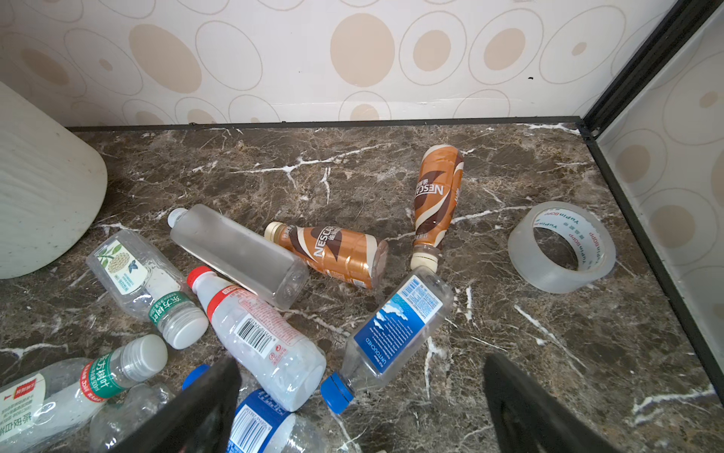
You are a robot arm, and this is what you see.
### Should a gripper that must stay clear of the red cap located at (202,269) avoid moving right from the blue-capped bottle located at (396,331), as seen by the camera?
no

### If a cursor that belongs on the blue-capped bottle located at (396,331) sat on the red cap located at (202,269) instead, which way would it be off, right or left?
left

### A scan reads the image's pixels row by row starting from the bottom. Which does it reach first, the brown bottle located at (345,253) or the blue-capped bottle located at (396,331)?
the blue-capped bottle

